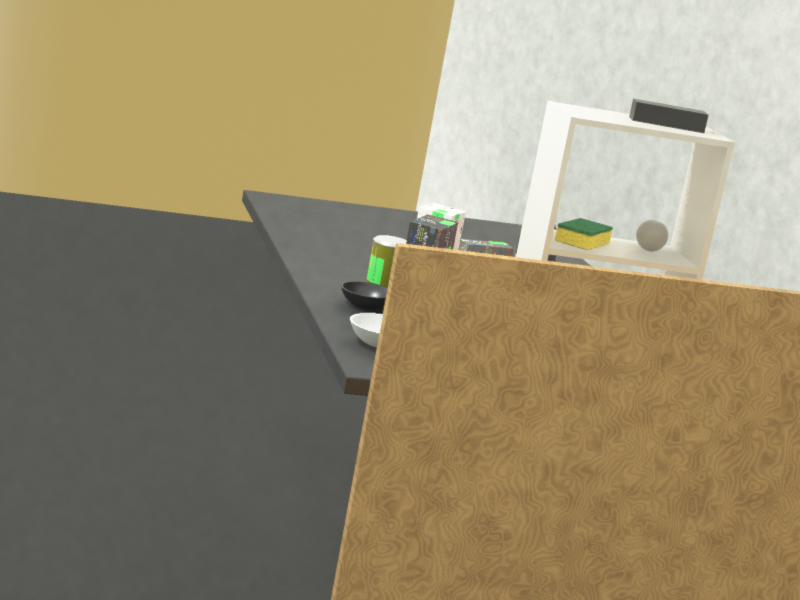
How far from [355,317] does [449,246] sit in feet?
1.074

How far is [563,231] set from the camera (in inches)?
106.54

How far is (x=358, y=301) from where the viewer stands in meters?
2.938

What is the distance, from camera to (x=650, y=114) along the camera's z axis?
2684 millimetres

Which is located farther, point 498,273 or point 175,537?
point 175,537

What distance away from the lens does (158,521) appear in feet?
13.300

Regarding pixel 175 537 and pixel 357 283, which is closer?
pixel 357 283

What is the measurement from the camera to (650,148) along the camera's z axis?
6829 mm

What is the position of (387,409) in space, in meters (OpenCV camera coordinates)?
(-0.019, 0.165, 2.359)

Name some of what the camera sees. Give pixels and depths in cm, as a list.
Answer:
- ball [652,235]: 274.4 cm
- bowl [365,294]: 301.9 cm

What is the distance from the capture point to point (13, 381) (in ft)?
15.881

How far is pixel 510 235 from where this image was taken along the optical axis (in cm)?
382.5

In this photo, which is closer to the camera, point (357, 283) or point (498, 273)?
point (498, 273)

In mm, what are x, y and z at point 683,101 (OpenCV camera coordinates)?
(1203, -842, 6658)

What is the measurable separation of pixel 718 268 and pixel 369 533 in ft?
14.167

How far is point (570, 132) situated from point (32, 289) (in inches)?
141.37

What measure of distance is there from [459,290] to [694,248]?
599 millimetres

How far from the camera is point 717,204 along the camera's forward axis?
2.681 meters
